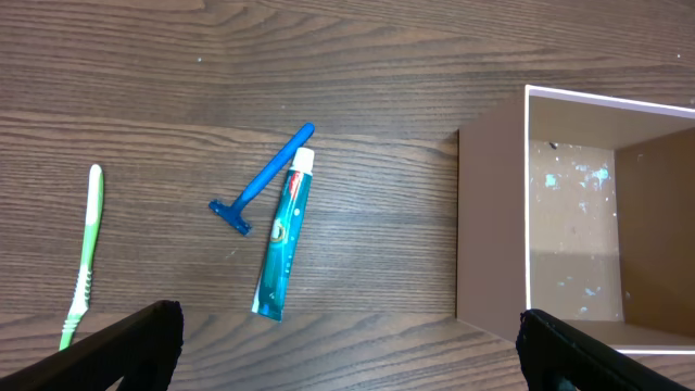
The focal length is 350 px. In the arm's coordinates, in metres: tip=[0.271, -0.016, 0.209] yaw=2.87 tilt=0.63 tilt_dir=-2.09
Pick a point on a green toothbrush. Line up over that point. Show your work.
Green toothbrush: pixel (95, 196)
Spot straight below the gripper: (302, 273)
Error right in the picture: about -0.170 m
Error up in the picture: about 0.060 m
Picture right, in the arm's axes = (cos(yaw), sin(yaw)) = (cos(2.87), sin(2.87)) = (-0.963, 0.268)
Picture up, in the arm's axes = (-sin(yaw), cos(yaw)) = (-0.268, -0.963)
Move = error right * picture right + error up * picture up = -0.170 * (-0.963, 0.268) + 0.060 * (-0.268, -0.963) = (0.148, -0.103) m
Target = tip + move = (0.271, -0.016) + (0.148, -0.103) = (0.419, -0.119) m
Length of the move = sqrt(0.148^2 + (-0.103)^2) = 0.180 m
Lined up already (within 0.02 m)? 0.180 >= 0.02, so no
